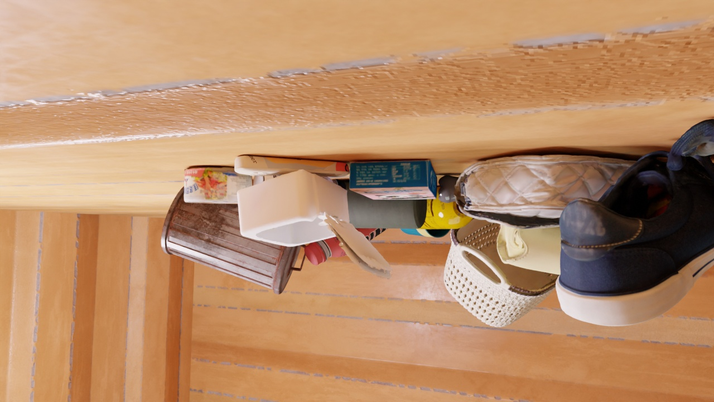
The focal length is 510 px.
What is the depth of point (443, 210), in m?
0.79
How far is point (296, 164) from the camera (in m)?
0.55
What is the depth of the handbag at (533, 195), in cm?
54.1
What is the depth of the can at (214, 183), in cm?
65.8
